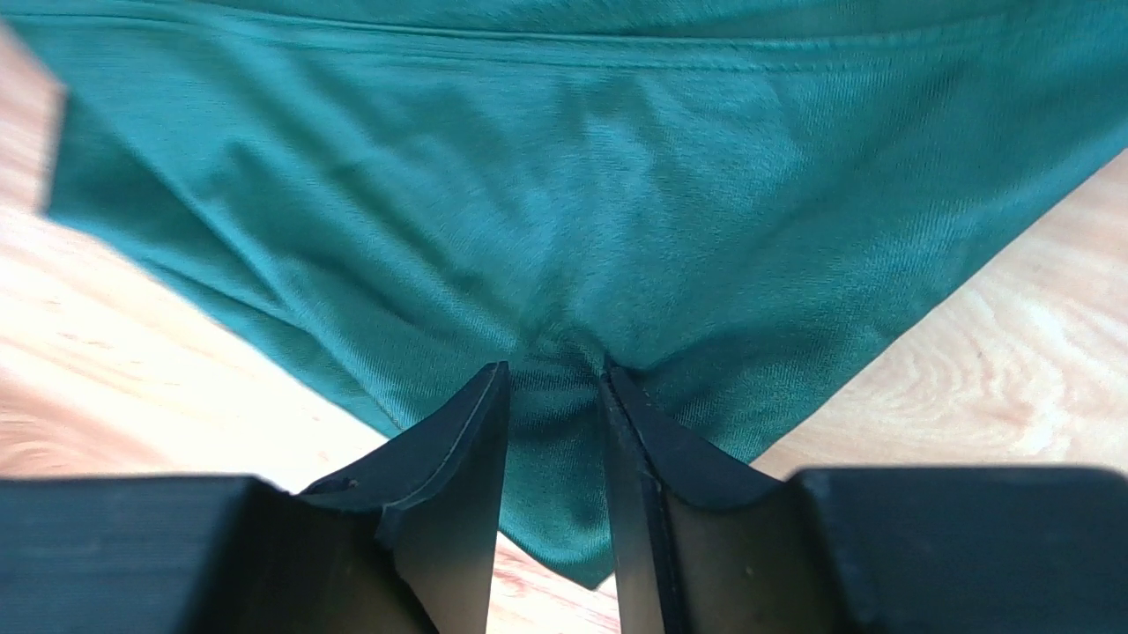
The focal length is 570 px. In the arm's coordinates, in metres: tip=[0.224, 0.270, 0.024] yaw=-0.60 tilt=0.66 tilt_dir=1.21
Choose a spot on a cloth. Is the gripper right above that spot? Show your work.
Cloth: at (683, 186)
Where the gripper would land: (559, 371)
Error right in the image: about 0.031 m
Error up in the image: about 0.050 m
Image right, in the arm's axes = (cos(yaw), sin(yaw)) = (cos(-0.60), sin(-0.60)) = (0.825, -0.565)
Image up, in the arm's axes = (-sin(yaw), cos(yaw)) = (0.565, 0.825)
Move = error right * image right + error up * image up = 0.031 * (0.825, -0.565) + 0.050 * (0.565, 0.825) = (0.054, 0.024) m
New position = tip + move = (0.224, 0.270) + (0.054, 0.024) = (0.278, 0.294) m
Distance to move = sqrt(0.054^2 + 0.024^2) = 0.059 m
Lined up (within 0.02 m)? 0.059 >= 0.02, so no
